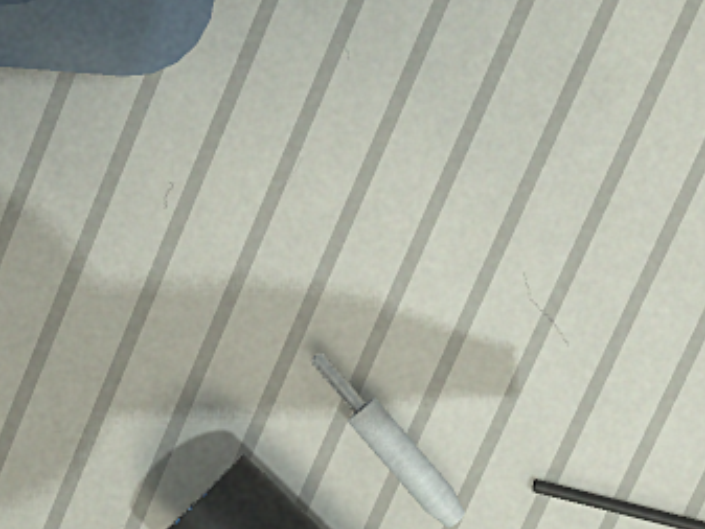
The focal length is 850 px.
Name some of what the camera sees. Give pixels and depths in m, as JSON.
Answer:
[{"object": "plug", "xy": [394, 448], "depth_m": 0.212}]

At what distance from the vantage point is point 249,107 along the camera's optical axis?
223 mm

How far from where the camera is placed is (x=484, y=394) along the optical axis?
0.717 feet

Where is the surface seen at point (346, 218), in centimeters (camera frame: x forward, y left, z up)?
(22.1, 0.1, 1.2)

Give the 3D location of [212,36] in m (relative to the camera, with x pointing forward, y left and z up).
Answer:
(0.224, 0.034, 0.056)

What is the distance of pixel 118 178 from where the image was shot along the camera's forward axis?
0.227 m

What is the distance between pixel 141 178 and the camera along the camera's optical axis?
227 millimetres

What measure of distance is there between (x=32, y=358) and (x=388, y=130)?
108 mm

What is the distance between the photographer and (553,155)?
21.5cm

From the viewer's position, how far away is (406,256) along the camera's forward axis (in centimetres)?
22.0

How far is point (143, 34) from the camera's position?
199 mm

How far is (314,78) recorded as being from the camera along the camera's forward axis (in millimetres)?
221
